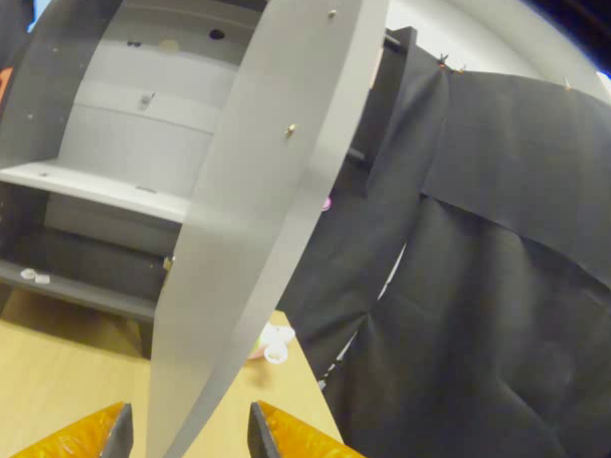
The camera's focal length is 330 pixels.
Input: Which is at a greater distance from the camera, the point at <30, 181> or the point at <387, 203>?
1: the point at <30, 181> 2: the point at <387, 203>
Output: 2
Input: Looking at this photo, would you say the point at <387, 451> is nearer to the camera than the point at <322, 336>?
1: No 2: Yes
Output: 2
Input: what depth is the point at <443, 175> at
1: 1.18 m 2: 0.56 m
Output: 1
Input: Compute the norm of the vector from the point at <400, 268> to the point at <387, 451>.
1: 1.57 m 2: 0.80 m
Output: 2
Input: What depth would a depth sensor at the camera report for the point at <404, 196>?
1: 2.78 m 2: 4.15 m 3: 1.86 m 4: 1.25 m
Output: 4
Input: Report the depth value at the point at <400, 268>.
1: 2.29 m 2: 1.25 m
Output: 2
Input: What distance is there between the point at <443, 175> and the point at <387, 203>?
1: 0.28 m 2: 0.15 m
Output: 1
